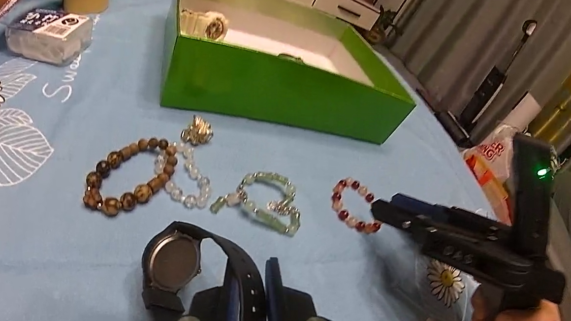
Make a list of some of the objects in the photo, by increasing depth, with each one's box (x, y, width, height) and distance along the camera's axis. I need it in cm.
1. clear bead bracelet: [155, 143, 56, 66], 21.0 cm
2. clear plastic box: [5, 9, 88, 56], 21.5 cm
3. gold hair claw clip: [181, 115, 32, 31], 23.4 cm
4. red bead bracelet: [332, 177, 49, 57], 26.0 cm

